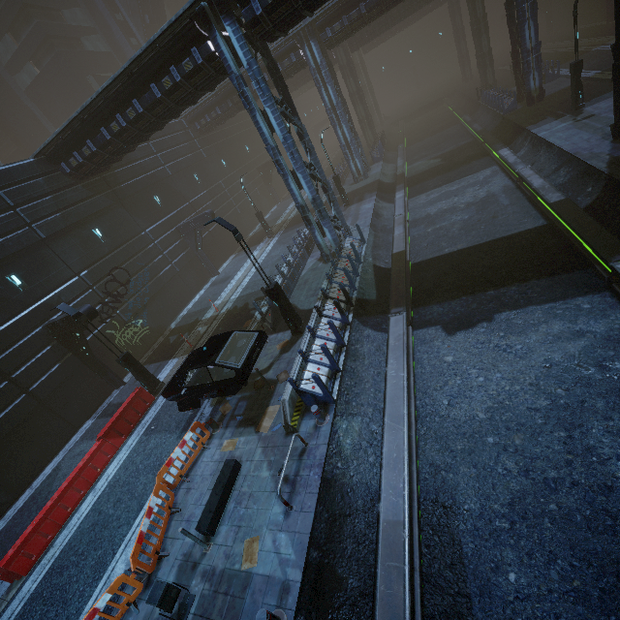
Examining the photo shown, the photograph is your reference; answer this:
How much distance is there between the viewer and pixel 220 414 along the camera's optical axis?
11547 mm

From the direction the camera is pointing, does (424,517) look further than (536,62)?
No

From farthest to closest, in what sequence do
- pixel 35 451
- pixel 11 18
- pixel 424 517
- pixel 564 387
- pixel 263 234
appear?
pixel 11 18, pixel 263 234, pixel 35 451, pixel 564 387, pixel 424 517

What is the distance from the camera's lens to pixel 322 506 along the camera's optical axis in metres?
7.33

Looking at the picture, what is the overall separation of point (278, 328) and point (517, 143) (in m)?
20.2

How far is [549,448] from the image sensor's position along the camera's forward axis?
6.91 meters

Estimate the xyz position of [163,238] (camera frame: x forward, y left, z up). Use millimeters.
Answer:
(23406, 11081, 5376)

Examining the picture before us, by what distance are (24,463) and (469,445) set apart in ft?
60.1

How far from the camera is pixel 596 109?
17156 millimetres

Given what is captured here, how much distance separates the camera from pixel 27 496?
13297mm

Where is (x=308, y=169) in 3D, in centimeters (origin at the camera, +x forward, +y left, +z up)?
(1617, 8, 735)

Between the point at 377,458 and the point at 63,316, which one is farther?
the point at 63,316

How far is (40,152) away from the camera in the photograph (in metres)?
17.2

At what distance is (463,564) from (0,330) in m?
19.4

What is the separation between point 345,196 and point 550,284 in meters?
17.0

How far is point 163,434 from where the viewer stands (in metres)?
12.2

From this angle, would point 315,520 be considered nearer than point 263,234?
Yes

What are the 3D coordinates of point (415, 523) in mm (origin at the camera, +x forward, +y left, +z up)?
(6801, -2306, -4686)

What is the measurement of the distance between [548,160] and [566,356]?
13.5 meters

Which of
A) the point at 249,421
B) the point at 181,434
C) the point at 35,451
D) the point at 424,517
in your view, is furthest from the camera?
the point at 35,451

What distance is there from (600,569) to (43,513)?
49.4 ft

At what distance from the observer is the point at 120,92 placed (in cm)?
1441

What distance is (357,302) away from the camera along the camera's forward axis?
529 inches
